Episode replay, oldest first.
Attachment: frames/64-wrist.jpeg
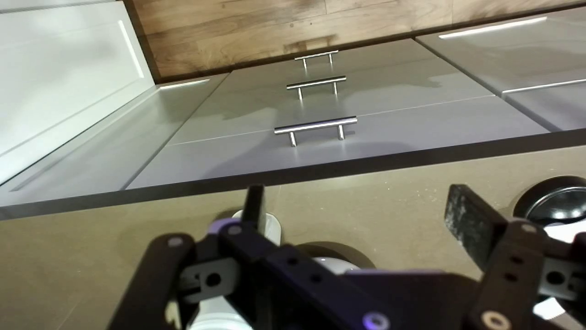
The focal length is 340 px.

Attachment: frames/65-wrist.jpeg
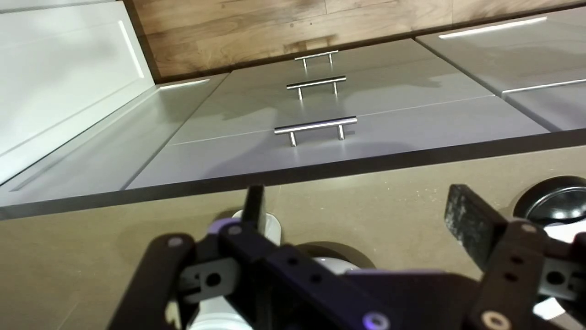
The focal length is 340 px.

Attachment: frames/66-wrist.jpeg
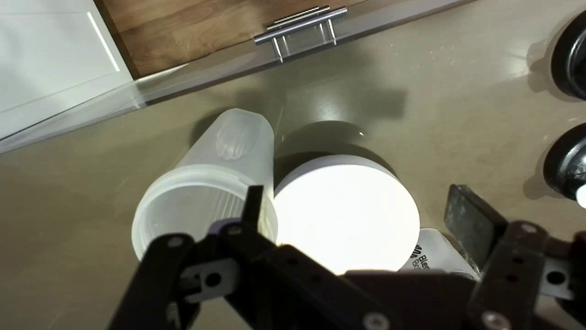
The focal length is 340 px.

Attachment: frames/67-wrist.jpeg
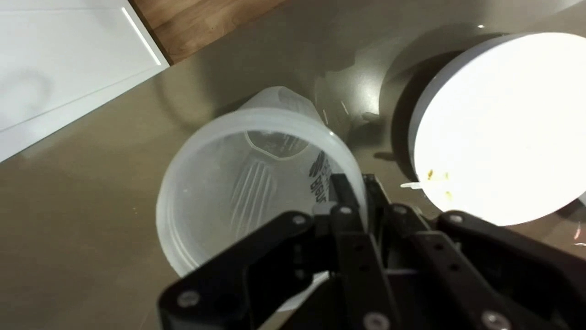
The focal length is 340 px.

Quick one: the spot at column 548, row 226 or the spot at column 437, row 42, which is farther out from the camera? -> the spot at column 548, row 226
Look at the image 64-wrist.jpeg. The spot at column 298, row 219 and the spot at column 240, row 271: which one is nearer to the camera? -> the spot at column 240, row 271
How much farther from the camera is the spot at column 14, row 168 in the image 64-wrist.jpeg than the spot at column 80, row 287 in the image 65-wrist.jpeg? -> 10.4 cm
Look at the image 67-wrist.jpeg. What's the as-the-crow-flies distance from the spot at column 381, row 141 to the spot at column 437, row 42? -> 10.5 cm
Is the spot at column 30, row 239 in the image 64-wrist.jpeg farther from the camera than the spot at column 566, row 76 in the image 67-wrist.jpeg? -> yes
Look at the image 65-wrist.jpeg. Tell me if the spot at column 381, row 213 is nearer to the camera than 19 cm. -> no
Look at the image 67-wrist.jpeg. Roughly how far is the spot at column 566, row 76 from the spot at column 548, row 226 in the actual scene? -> 21.6 cm
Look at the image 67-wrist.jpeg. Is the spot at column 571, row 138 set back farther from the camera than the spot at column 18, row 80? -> no
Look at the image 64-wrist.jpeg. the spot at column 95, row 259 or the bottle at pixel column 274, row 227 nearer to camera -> the bottle at pixel column 274, row 227
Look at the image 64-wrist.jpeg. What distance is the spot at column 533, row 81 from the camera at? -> 57.2 cm
